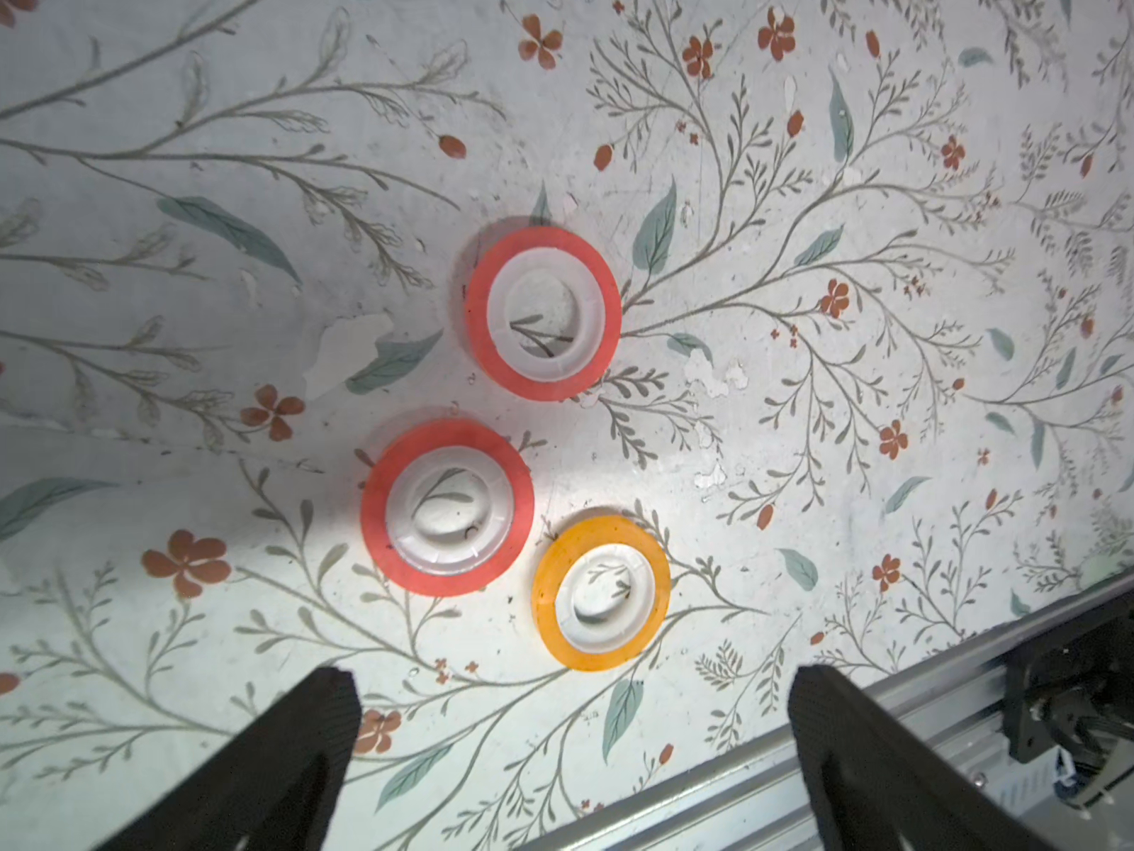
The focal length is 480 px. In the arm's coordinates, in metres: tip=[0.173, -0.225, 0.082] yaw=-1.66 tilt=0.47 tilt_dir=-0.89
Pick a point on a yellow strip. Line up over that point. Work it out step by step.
Yellow strip: pixel (593, 533)
Where the gripper would land: (516, 553)
Error right in the picture ≈ 0.029 m
Error up in the picture ≈ 0.002 m
Picture right, in the arm's axes = (cos(yaw), sin(yaw)) = (cos(-1.66), sin(-1.66)) = (-0.089, -0.996)
Picture up, in the arm's axes = (-sin(yaw), cos(yaw)) = (0.996, -0.089)
Move = error right × picture right + error up × picture up = 0.029 × (-0.089, -0.996) + 0.002 × (0.996, -0.089) = (-0.001, -0.029) m
Target = tip + move = (0.173, -0.225) + (-0.001, -0.029) = (0.172, -0.254) m
Length of the move = √((-0.001)² + (-0.029)²) = 0.029 m
Lined up before moving (within 0.02 m)? 0.029 ≥ 0.02, so no
